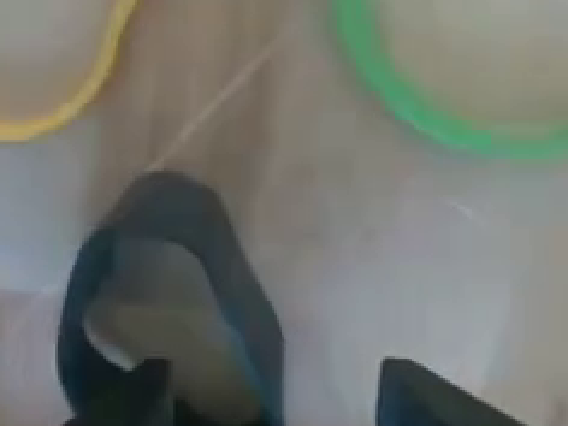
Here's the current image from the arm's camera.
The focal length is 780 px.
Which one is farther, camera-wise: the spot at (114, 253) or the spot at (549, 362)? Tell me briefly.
That's the spot at (549, 362).
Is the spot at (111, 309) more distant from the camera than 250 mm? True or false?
False.
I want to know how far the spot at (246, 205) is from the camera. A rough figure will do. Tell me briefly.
Estimated at 117 mm.
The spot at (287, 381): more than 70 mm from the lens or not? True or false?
True.
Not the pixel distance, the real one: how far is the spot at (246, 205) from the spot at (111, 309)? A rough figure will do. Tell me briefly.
approx 25 mm
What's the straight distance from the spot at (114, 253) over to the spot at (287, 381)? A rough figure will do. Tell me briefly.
My estimate is 38 mm.
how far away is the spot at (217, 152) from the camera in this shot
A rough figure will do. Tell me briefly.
Maybe 113 mm.
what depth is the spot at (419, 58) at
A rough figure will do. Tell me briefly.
112 mm.
